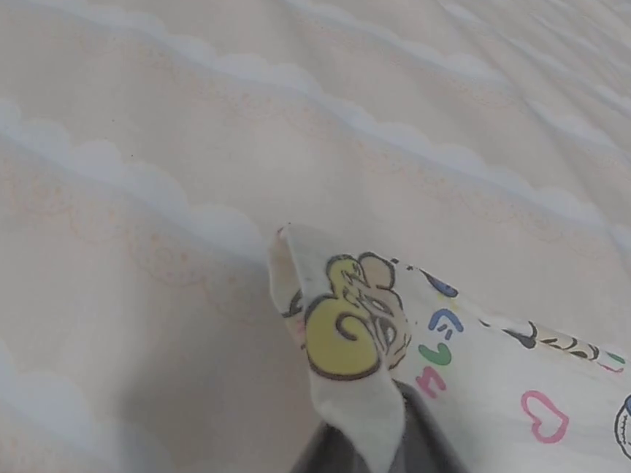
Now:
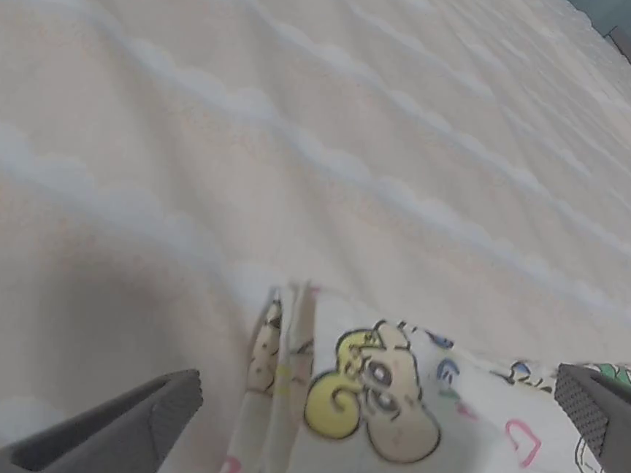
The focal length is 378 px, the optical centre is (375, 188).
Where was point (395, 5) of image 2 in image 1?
[428, 87]
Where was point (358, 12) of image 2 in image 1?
[358, 128]
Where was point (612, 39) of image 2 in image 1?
out of view
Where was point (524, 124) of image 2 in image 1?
out of view
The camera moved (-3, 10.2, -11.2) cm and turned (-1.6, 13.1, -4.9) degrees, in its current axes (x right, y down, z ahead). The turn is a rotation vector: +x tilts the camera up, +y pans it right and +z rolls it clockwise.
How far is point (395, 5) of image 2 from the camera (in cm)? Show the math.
Match in image 1: (428, 87)
Lens distortion: too large to triangulate
Estimated depth ≈ 31.4 cm
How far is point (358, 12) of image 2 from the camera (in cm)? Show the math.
Match in image 1: (358, 128)
Lens distortion: too large to triangulate
Estimated depth ≈ 27.5 cm
